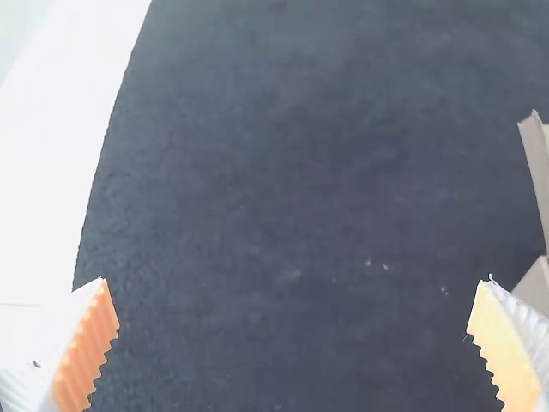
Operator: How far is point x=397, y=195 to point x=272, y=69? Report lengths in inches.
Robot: 9.9
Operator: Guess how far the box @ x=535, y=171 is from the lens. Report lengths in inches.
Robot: 14.6
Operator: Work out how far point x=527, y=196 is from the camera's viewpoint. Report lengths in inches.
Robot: 18.9
